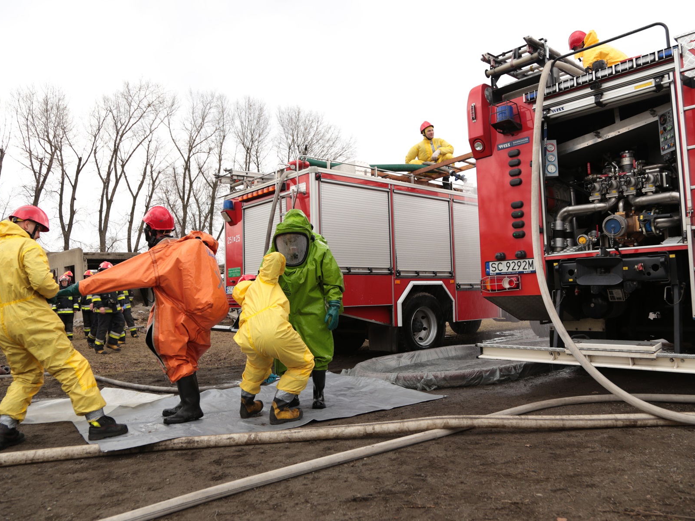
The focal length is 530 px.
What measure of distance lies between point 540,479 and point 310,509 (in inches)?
45.2

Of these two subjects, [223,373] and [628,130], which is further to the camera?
[223,373]

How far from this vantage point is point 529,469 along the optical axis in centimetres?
277

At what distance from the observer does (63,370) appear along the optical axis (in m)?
3.58

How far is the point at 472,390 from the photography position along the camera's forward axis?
5.22 metres

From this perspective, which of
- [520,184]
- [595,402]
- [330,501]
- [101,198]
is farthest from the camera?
[101,198]

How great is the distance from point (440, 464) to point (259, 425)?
1557 millimetres

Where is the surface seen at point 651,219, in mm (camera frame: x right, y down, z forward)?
(2583, -352, 4485)

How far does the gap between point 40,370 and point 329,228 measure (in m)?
4.14

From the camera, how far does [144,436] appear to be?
11.6 feet

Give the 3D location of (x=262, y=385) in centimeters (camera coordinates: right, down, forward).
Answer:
(-89, 130, 548)

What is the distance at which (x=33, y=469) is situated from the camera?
123 inches

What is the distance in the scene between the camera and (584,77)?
458 cm

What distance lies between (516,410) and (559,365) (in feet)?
9.91

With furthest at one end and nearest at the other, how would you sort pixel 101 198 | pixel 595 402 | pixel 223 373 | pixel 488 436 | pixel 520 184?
pixel 101 198 → pixel 223 373 → pixel 520 184 → pixel 595 402 → pixel 488 436

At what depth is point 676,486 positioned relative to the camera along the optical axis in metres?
2.45

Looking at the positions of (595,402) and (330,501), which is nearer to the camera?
(330,501)

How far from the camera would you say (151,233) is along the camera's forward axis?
13.9ft

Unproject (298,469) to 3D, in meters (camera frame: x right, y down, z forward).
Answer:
(-0.26, 1.09, 2.76)

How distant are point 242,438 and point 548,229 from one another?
3376 millimetres

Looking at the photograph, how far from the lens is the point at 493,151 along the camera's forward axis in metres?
5.20

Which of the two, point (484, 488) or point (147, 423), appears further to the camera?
point (147, 423)

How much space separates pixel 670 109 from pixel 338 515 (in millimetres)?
4174
